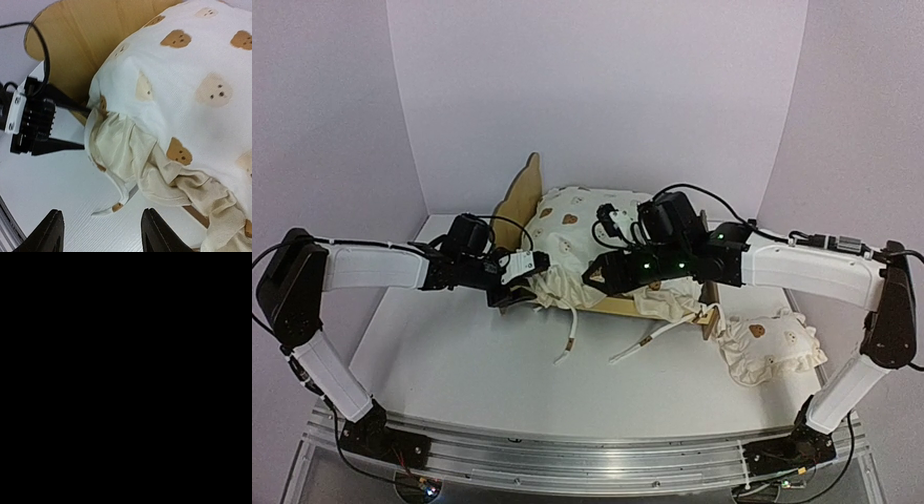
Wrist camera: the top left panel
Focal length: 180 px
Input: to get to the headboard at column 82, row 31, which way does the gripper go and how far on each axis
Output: left 0.030 m, up 0.107 m, forward 0.228 m
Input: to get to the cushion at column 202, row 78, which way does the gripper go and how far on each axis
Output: right 0.096 m, up 0.061 m, forward 0.095 m
